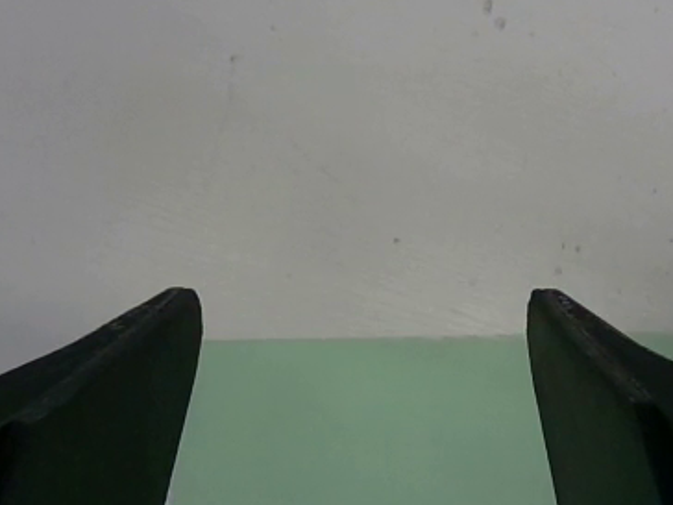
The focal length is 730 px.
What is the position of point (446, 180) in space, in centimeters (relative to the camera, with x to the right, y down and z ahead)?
(5.7, -3.7, 36.8)

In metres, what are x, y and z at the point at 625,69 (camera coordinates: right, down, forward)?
(0.159, -0.101, 0.382)

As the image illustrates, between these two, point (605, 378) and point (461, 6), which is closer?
point (605, 378)

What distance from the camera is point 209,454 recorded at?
34.5 cm

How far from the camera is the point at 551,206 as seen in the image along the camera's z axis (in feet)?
1.212

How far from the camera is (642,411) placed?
0.269ft

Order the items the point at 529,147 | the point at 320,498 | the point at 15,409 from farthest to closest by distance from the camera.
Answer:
1. the point at 529,147
2. the point at 320,498
3. the point at 15,409

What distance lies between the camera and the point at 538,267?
0.365 m

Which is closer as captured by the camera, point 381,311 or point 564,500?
point 564,500

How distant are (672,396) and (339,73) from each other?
0.309 metres

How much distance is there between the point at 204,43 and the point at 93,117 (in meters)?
0.066

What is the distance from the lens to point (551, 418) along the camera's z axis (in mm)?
128

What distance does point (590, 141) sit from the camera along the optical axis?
37.5cm

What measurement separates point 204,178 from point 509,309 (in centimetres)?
16.6

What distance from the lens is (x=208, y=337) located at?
1.151 feet

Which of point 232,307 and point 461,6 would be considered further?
point 461,6

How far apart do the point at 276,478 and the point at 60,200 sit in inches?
6.61

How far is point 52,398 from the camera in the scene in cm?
9.1

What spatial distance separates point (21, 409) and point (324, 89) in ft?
0.990

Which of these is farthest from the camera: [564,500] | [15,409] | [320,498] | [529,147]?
[529,147]

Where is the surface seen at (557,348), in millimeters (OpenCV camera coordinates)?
(38, 16, 122)

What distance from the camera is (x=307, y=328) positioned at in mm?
355
